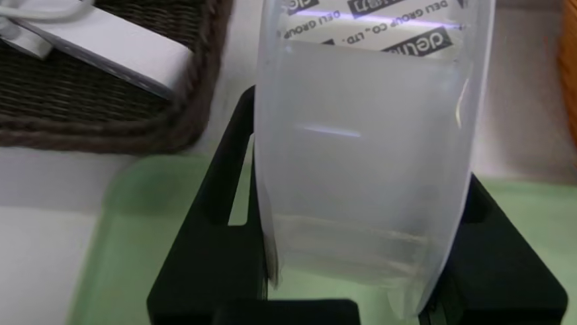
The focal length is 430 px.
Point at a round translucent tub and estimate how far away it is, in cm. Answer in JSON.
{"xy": [374, 131], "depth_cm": 6.4}
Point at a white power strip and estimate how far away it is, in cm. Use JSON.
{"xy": [89, 32], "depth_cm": 28.3}
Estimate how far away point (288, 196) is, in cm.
6.8
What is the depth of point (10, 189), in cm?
31.3
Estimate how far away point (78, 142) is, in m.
0.216
